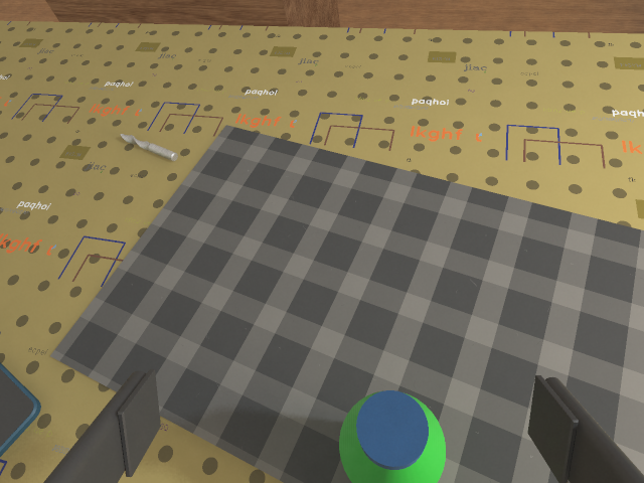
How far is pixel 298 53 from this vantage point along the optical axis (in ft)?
1.97

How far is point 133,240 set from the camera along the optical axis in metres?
0.46

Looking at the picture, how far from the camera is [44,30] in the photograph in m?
0.72

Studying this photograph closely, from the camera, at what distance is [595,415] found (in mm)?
321

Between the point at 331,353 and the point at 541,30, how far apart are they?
1.98 m

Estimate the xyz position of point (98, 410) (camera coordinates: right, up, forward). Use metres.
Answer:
(-0.188, -0.141, 0.372)

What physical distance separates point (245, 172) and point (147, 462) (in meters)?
0.29

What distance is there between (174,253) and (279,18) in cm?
104.0

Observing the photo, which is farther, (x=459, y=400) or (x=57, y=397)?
(x=57, y=397)

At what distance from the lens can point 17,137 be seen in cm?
58.2

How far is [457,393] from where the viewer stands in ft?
1.12

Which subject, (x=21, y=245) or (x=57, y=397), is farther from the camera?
(x=21, y=245)

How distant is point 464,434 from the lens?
32.5 cm

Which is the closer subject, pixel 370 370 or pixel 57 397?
pixel 370 370

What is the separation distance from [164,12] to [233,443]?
1363mm

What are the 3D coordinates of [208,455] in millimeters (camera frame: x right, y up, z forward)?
(-87, -165, 342)

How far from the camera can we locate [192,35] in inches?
25.91
